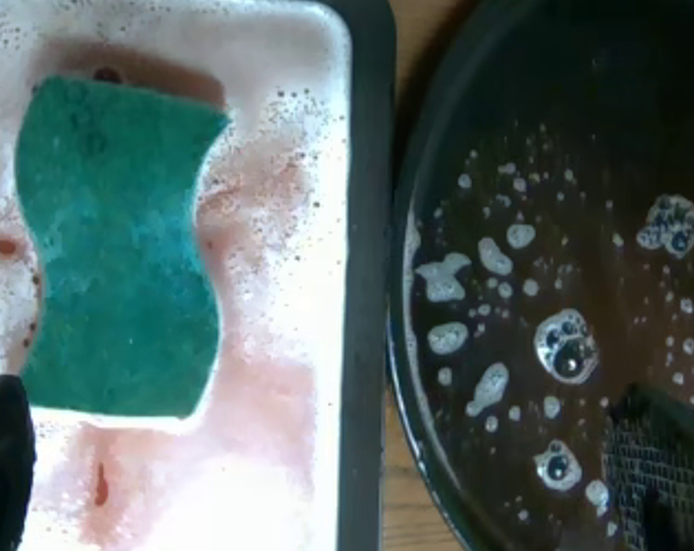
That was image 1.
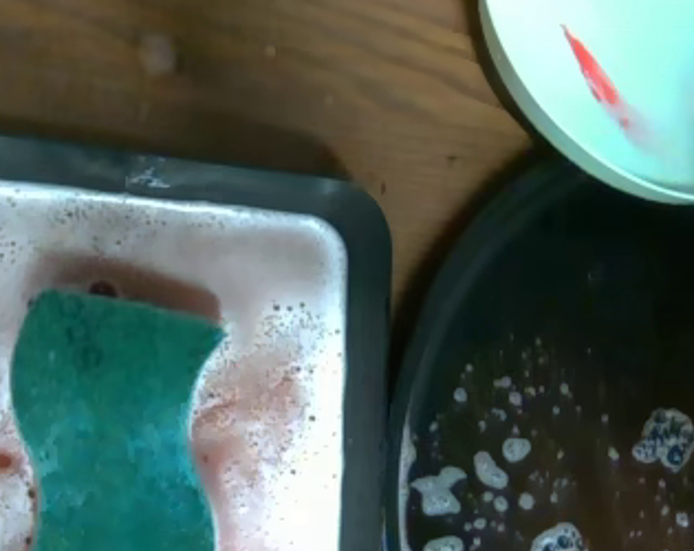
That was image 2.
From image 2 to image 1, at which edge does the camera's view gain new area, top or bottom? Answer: bottom
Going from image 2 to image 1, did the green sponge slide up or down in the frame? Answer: up
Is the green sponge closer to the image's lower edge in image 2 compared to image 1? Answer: yes
